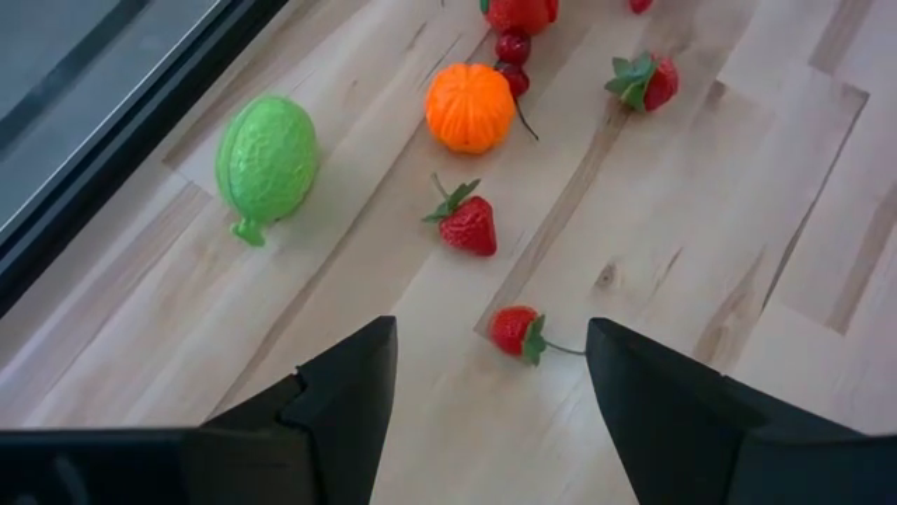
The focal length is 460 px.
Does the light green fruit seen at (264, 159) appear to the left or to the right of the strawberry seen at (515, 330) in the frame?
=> Left
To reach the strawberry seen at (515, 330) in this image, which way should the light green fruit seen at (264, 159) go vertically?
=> Down
